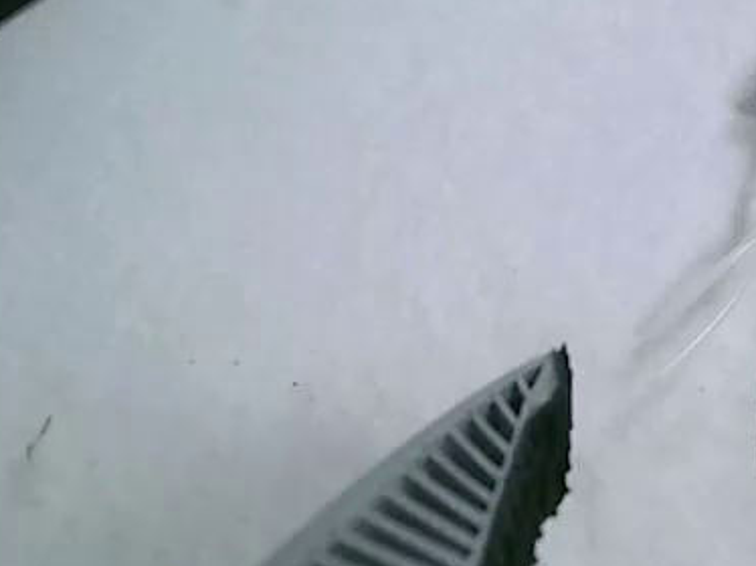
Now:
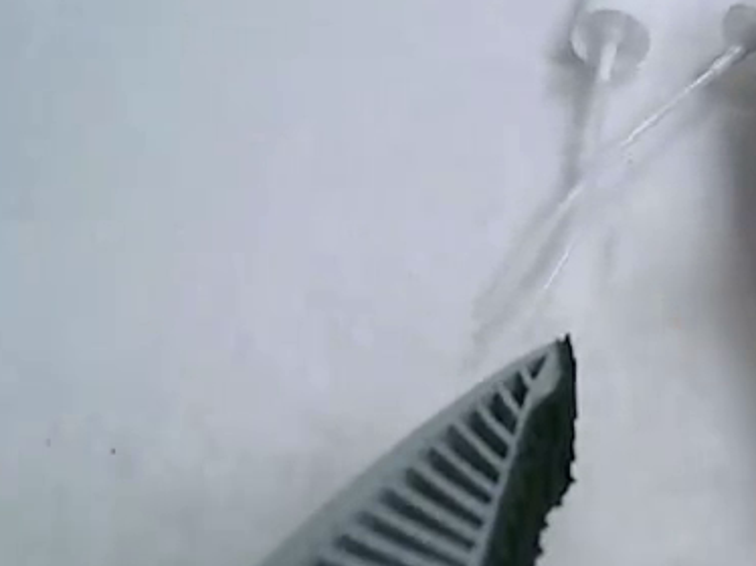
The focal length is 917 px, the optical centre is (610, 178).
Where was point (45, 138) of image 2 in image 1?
[259, 94]
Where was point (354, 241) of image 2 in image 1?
[531, 243]
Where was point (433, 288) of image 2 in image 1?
[600, 302]
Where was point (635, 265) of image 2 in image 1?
out of view
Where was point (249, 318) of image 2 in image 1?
[427, 296]
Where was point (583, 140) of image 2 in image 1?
out of view
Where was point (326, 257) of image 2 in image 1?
[504, 253]
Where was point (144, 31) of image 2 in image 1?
[359, 12]
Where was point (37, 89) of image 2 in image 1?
[256, 48]
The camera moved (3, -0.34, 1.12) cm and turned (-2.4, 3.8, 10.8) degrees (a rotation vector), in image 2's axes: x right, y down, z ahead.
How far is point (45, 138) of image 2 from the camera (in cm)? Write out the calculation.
Match in image 1: (259, 94)
Lens distortion: small
Without the rotation = (259, 94) rotated by (2.4, -3.8, -10.8) degrees = (173, 128)
Disparity in x = 173 - 45 = 128 px
Pixels from centre = 173 - 610 = -437 px
Depth = (focal length · move right - pixels from centre · move ahead) / disparity = (917 · 3 - (-437) · 1.12) / 128 = (2751 - (-489.44)) / 128 = 3240.44 / 128 = 25.3 cm
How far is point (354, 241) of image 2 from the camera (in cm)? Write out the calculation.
Match in image 1: (531, 243)
Lens distortion: small
Without the rotation = (531, 243) rotated by (2.4, -3.8, -10.8) degrees = (480, 224)
Disparity in x = 480 - 354 = 126 px
Pixels from centre = 480 - 610 = -130 px
Depth = (focal length · move right - pixels from centre · move ahead) / disparity = (917 · 3 - (-130) · 1.12) / 126 = (2751 - (-145.6)) / 126 = 2896.6 / 126 = 23.0 cm
